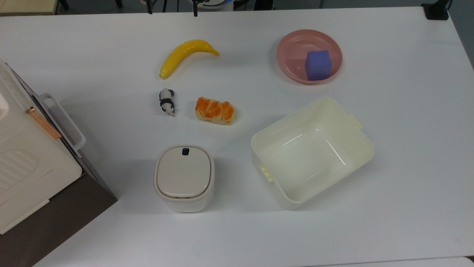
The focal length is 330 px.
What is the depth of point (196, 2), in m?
0.647
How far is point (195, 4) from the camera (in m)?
0.654
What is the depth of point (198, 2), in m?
0.647
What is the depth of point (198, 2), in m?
0.646
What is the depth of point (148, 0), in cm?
64.8
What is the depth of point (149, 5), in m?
0.661
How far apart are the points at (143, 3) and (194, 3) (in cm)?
10.1
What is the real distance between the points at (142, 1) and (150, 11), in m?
0.028
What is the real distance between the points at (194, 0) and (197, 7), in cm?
2.5
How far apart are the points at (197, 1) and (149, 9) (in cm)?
10.3
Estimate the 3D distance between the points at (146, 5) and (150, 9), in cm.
1.8
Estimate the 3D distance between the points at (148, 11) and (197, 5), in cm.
10.2
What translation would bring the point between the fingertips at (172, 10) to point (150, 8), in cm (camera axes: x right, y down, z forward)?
-4.2, -0.1, -1.2
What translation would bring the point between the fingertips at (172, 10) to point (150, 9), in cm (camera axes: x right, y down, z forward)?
-4.2, 0.1, -1.2
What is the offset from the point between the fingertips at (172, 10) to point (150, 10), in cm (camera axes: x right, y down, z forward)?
-4.2, 0.3, -1.1
